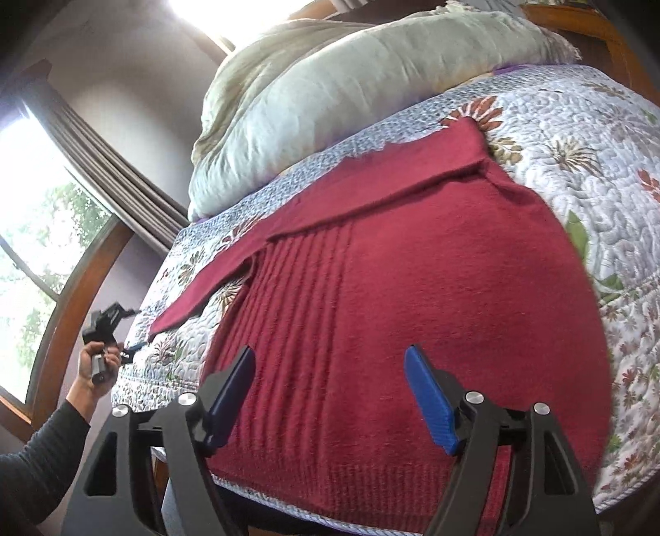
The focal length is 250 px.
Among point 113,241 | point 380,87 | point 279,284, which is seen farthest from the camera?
point 113,241

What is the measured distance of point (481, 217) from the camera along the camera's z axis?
21.4 cm

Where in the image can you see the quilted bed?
[576,136]

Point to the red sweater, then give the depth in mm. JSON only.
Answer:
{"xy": [412, 297], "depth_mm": 220}

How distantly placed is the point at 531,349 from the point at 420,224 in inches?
7.17

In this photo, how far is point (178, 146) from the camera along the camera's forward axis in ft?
5.07

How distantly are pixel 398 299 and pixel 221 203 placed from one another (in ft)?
2.73

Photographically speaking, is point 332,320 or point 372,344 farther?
point 332,320

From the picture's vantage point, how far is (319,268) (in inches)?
13.50

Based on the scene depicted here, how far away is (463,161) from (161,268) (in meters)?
1.00

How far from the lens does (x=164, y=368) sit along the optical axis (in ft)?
1.49

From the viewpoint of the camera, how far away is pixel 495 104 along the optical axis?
0.30m

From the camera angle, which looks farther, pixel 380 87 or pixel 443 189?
pixel 380 87

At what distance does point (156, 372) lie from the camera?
1.486 feet

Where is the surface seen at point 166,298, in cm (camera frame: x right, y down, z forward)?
(-51.0, 5.4, 67.3)

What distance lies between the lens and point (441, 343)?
0.592ft

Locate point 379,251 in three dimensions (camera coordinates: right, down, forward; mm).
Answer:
(57, -33, 284)

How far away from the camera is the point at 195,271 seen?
2.148 feet

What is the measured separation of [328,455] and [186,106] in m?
2.50
